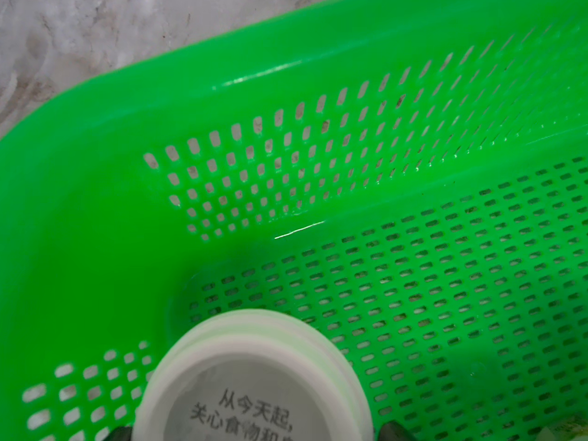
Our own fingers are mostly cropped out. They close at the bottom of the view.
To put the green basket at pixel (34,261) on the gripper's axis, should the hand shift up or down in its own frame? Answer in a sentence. For pointing at the green basket at pixel (34,261), the required vertical shift in the gripper's own frame is up.
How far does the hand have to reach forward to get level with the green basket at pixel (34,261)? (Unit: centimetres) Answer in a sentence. Measured along the approach axis, the fingertips are short of the green basket at pixel (34,261) by 2.0 centimetres.
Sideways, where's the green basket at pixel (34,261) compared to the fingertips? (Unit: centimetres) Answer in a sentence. Centering the tool tip on the green basket at pixel (34,261) calls for a sideways translation of 6.6 centimetres left.
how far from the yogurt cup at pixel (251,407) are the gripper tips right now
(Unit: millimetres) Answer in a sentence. The distance from the fingertips to the yogurt cup at pixel (251,407) is 18 millimetres.
